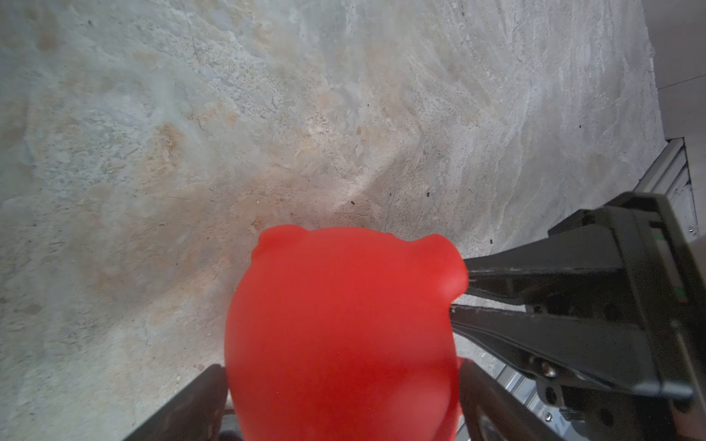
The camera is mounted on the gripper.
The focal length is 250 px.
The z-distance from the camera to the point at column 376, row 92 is 174 millimeters.
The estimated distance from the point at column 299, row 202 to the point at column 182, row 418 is 112 millimeters.
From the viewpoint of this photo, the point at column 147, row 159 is 126 millimeters away.
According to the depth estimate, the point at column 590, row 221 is 117 millimeters from the camera.
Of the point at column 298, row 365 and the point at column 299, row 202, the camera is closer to the point at column 298, row 365.
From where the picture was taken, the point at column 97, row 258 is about 121 millimeters away.
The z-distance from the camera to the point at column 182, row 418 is 68 millimeters.
